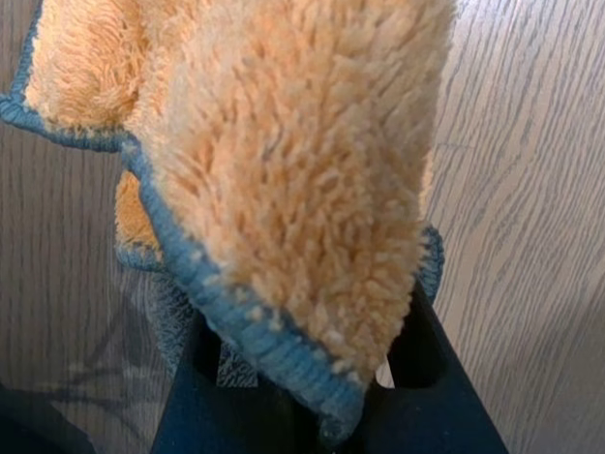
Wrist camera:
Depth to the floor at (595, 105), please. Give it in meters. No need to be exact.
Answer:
0.41 meters
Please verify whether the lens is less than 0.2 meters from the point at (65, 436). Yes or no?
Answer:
No
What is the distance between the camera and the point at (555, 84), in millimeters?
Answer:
402 millimeters
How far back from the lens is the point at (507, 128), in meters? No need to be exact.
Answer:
0.41 meters
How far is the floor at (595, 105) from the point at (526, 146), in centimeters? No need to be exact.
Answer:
5 centimeters
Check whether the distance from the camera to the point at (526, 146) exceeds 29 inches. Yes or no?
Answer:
No
